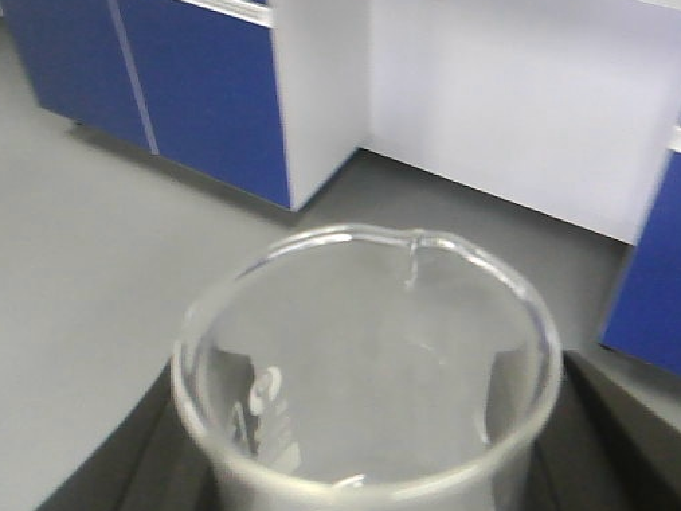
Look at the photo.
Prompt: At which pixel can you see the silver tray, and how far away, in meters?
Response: not visible

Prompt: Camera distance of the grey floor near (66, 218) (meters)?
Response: 1.60

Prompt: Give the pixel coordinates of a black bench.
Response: no black bench in view

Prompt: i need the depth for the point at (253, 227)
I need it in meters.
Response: 1.52

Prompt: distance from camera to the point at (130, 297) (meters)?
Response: 1.40

